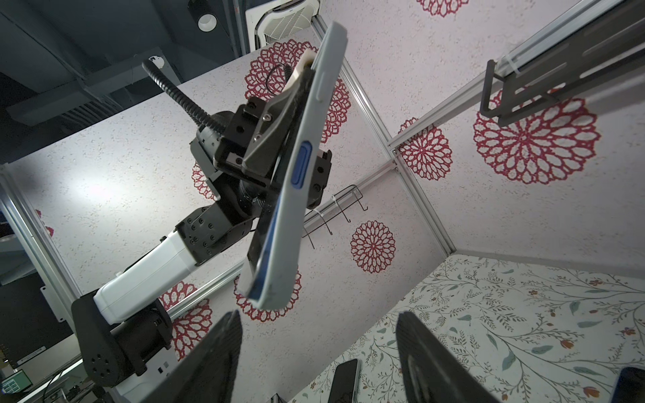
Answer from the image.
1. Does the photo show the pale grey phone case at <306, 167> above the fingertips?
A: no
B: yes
B: yes
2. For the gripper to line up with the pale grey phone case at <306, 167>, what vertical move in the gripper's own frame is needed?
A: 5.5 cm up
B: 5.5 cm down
A: 5.5 cm up
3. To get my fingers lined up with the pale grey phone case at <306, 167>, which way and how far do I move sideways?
0.5 cm left
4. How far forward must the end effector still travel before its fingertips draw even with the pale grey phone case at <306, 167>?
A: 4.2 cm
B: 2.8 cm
B: 2.8 cm
